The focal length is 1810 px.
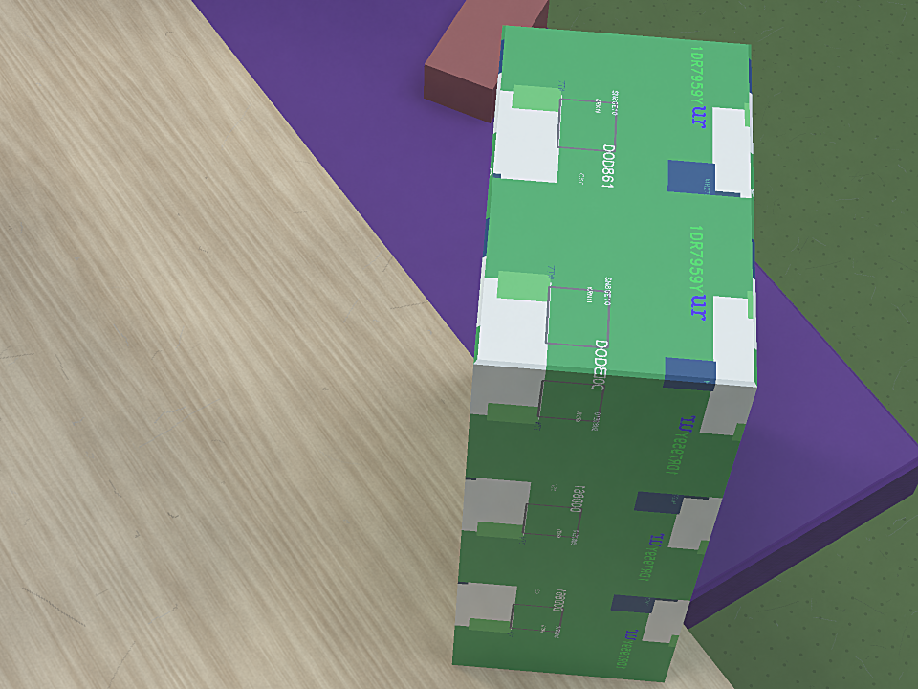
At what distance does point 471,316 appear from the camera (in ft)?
1.958

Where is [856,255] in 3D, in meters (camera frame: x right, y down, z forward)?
(0.359, -0.080, 1.634)

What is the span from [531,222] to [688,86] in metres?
0.058

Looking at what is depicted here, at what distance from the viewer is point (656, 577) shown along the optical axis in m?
0.468

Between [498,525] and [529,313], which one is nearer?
[529,313]

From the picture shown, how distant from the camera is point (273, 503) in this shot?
55.2 centimetres

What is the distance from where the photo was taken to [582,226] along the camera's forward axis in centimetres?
41.3

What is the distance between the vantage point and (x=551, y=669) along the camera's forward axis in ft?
1.709

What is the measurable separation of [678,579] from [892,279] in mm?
1204

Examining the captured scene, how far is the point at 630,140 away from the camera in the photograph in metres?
0.428

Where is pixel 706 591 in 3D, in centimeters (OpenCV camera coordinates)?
(7.5, 7.5, 54.6)

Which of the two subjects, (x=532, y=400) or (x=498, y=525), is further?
(x=498, y=525)

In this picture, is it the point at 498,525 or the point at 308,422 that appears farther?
the point at 308,422

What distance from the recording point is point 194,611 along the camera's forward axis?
1.743 ft

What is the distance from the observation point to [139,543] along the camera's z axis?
543 mm

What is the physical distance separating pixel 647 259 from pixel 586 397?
0.115ft

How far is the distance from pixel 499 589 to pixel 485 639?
32mm

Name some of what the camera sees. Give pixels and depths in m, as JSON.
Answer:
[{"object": "block", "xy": [476, 54], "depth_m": 0.638}]
